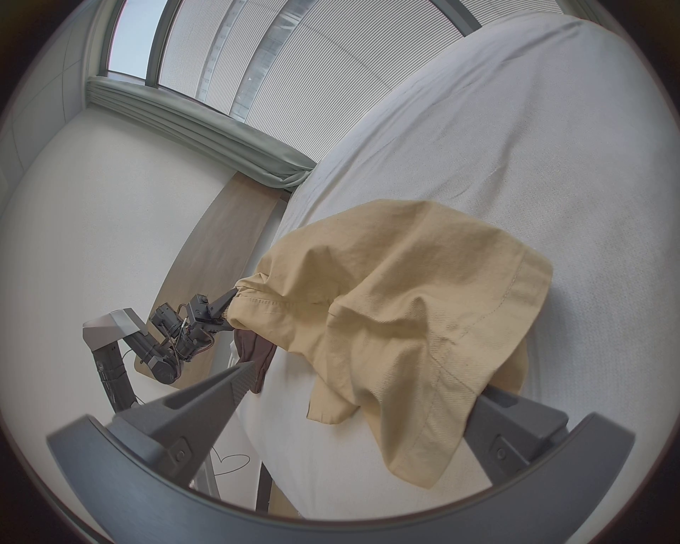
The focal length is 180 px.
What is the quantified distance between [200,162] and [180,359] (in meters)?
1.447

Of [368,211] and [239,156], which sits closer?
[368,211]

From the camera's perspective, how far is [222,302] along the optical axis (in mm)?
304

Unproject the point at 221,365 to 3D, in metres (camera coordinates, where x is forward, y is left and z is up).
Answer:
(0.786, 0.612, -0.479)

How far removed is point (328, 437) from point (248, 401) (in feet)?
1.312

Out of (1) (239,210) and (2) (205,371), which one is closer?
(2) (205,371)

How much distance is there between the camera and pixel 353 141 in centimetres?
68.5

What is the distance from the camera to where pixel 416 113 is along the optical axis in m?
0.342

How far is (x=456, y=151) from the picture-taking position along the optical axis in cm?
20.3

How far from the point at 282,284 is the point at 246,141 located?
1.268 meters

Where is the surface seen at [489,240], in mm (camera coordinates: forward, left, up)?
(101, -101, 22)

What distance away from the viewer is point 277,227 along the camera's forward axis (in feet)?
4.260

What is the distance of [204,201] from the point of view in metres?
1.005

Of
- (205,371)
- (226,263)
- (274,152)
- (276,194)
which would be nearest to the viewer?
(205,371)

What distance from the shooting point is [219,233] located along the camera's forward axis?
0.991 meters

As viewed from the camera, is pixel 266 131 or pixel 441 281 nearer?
pixel 441 281

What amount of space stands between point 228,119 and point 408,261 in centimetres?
147.4

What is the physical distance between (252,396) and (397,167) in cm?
67.0

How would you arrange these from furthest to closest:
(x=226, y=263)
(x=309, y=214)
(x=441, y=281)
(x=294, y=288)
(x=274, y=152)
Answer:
(x=274, y=152) → (x=226, y=263) → (x=309, y=214) → (x=294, y=288) → (x=441, y=281)

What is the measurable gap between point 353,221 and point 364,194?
0.776 ft

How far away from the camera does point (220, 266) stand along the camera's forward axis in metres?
0.942

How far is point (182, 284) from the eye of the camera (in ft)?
2.610

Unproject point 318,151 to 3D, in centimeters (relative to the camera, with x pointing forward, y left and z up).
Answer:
(116.5, 14.8, 86.4)
